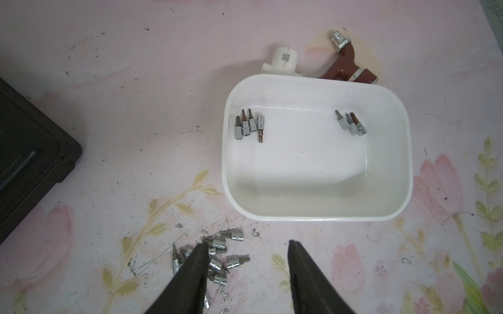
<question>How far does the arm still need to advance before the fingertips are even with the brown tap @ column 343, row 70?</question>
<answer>24.2 centimeters</answer>
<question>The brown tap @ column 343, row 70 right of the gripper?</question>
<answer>yes</answer>
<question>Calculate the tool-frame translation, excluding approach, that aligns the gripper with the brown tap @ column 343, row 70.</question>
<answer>right by 15.0 centimeters / up by 7.2 centimeters</answer>
